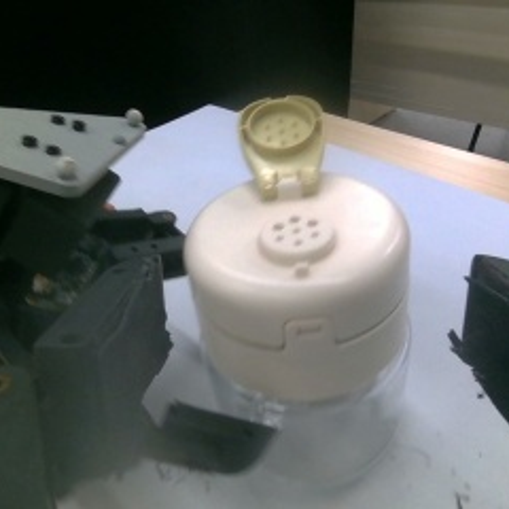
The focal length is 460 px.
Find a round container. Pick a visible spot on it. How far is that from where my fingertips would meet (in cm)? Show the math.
Where the fingertips would meet: at (311, 281), depth ~ 11.2 cm
Round container: at (300, 261), depth ~ 13.7 cm
Ahead = object depth - fingertip depth = 13.7 - 11.2 = 2.5 cm
Right of the fingertips ~ -0.1 cm
Down from the fingertips ~ -0.4 cm
Straight-line distance = sqrt(ahead**2 + right**2 + down**2) = sqrt(2.5**2 + (-0.1)**2 + (-0.4)**2) = 2.5 cm
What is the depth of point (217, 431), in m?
0.15
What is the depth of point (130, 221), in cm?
21.8
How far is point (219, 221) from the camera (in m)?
0.16
